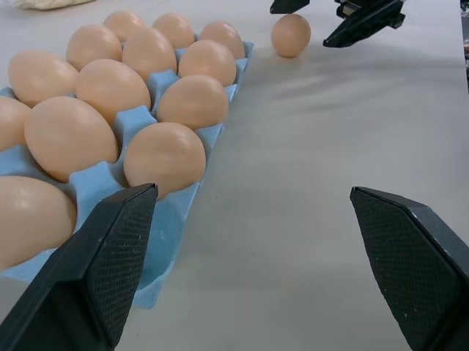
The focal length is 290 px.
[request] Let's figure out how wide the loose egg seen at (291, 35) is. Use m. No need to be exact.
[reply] 0.04m.
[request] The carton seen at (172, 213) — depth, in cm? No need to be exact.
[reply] 13cm.
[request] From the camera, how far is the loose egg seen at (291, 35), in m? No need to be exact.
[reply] 0.28m.
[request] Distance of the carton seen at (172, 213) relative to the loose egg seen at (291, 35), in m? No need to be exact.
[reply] 0.23m.
